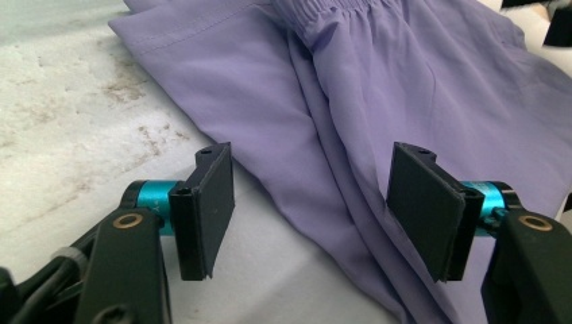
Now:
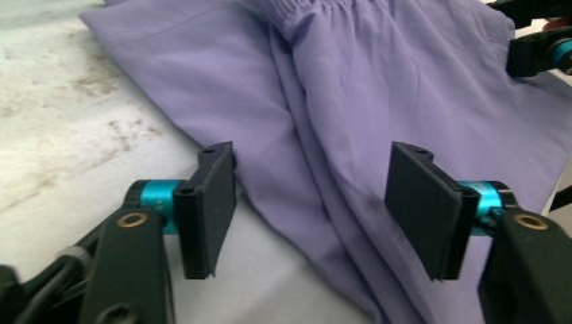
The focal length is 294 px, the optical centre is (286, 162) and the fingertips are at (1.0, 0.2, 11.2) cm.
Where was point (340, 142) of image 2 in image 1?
[364, 149]
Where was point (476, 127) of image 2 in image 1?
[490, 131]
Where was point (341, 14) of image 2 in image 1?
[359, 20]
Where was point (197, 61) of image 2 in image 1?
[221, 67]
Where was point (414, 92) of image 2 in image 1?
[430, 97]
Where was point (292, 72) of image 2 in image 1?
[312, 78]
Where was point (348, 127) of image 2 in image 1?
[369, 133]
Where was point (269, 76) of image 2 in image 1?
[290, 82]
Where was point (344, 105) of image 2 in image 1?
[366, 112]
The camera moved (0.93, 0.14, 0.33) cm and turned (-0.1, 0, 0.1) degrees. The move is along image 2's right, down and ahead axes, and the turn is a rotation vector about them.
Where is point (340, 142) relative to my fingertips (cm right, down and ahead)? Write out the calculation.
Match in image 1: (364, 149)
Lens distortion: small
With the camera's turn undone = (364, 149) rotated by (0.1, 0, -0.1) degrees = (364, 148)
Disparity in x = 364 - 340 = 24 px
Pixels from centre = 364 - 286 = 78 px
Depth = (focal length × move right - pixels from centre × move ahead) / disparity = (294 × 0.93 - 78 × 0.33) / 24 = (273.42 - 25.74) / 24 = 247.68 / 24 = 10.3 cm
Right of the camera = (x - centre x) × depth / focal length = (340 - 286) × 10.3 / 294 = 1.9 cm
Down from the camera = (y - centre y) × depth / focal length = (142 - 162) × 10.3 / 294 = -0.7 cm
From the fingertips = (right, down, depth) - fingertips = (1.9, -0.7, 10.3) - (1.0, 0.2, 11.2) = (0.9, -0.9, -0.9) cm
If I closed now, would that point be between the fingertips? maybe
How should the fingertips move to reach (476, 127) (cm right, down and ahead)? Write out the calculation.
Match in image 1: (490, 131)
Lens distortion: small
With the camera's turn undone = (490, 131) rotated by (0.1, 0, -0.1) degrees = (490, 130)
Disparity in x = 490 - 476 = 14 px
Pixels from centre = 490 - 286 = 204 px
Depth = (focal length × move right - pixels from centre × move ahead) / disparity = (294 × 0.93 - 204 × 0.33) / 14 = (273.42 - 67.32) / 14 = 206.1 / 14 = 14.7 cm
Right of the camera = (x - centre x) × depth / focal length = (476 - 286) × 14.7 / 294 = 9.5 cm
Down from the camera = (y - centre y) × depth / focal length = (127 - 162) × 14.7 / 294 = -1.8 cm
From the fingertips = (right, down, depth) - fingertips = (9.5, -1.8, 14.7) - (1.0, 0.2, 11.2) = (8.5, -2.0, 3.5) cm
If I closed now, would that point be between the fingertips? no
